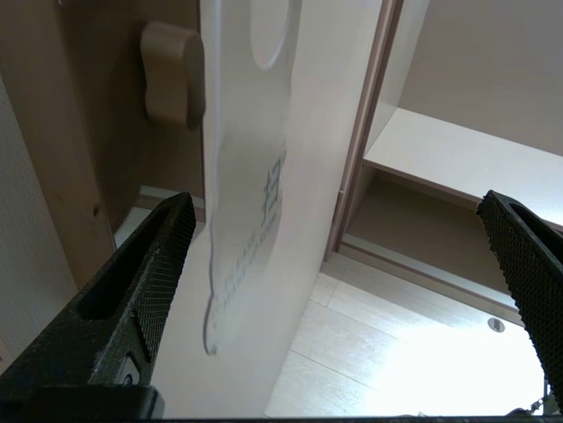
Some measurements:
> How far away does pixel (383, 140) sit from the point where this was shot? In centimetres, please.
Around 121.5 cm.
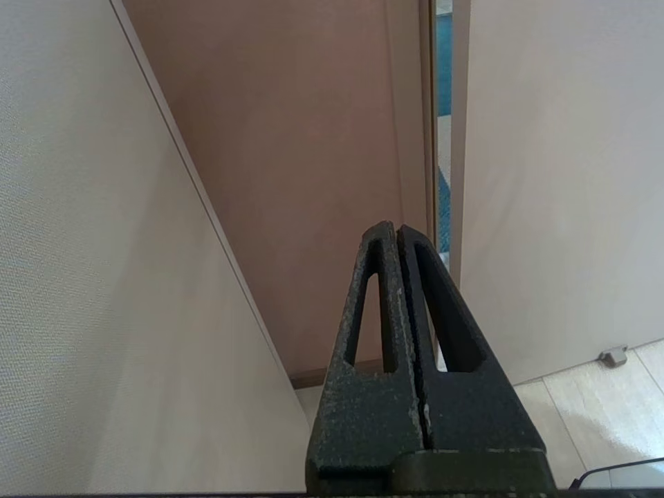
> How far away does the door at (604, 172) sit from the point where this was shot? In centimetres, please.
Around 54.5 cm.
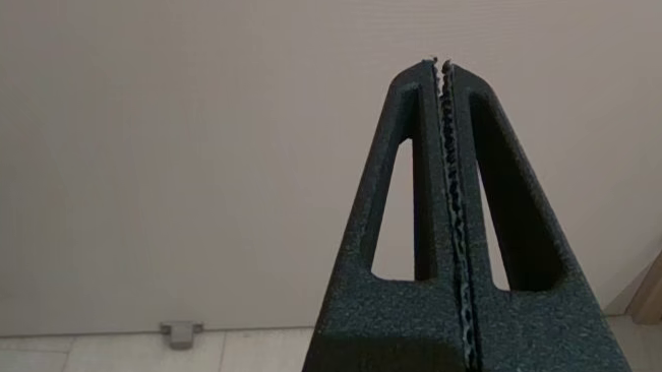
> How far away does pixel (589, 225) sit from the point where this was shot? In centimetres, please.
Around 75.1 cm.
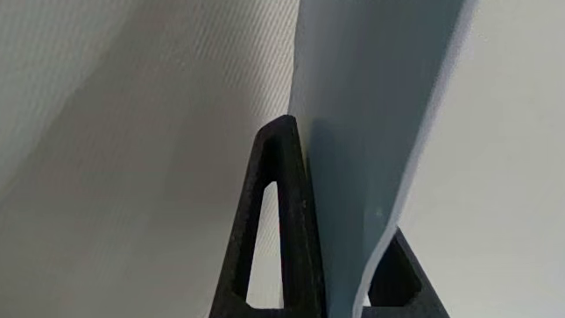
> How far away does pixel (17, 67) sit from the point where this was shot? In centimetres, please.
Around 12.7 cm.
